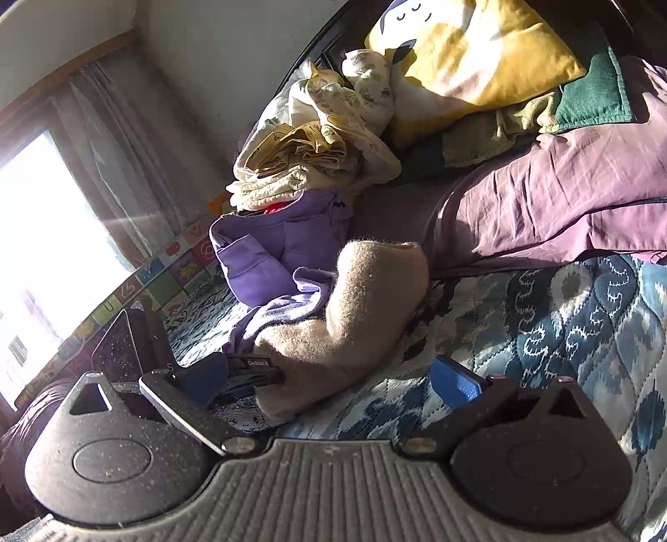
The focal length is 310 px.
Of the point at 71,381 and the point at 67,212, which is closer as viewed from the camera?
the point at 71,381

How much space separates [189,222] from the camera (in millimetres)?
1625

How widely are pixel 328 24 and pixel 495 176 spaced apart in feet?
2.328

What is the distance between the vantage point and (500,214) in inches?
12.61

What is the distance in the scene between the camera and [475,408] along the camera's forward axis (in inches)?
2.72

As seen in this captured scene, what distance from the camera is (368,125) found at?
0.472 meters

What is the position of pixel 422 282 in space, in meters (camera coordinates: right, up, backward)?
(0.093, 0.000, -0.301)

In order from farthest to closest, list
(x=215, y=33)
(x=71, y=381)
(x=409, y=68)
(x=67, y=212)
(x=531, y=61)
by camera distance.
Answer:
(x=67, y=212) > (x=71, y=381) > (x=215, y=33) > (x=409, y=68) > (x=531, y=61)

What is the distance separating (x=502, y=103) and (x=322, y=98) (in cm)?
29.6

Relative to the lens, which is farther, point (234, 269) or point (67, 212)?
point (67, 212)

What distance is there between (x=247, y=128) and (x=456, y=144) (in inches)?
48.24

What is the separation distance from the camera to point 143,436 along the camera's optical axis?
52mm

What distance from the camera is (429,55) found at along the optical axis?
1.229ft

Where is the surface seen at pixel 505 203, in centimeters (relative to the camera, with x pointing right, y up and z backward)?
(20.6, 9.2, -31.5)

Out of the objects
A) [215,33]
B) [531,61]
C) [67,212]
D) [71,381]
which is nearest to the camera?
[531,61]

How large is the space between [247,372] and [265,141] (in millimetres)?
430

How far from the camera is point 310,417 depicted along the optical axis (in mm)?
310

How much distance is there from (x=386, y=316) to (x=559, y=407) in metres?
0.228

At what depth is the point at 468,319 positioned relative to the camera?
11.03 inches

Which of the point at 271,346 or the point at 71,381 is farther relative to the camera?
the point at 71,381

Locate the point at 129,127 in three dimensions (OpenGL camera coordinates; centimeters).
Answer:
(-118.0, 91.1, -138.2)

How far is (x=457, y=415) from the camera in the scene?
0.219ft

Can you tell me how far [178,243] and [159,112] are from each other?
880 mm
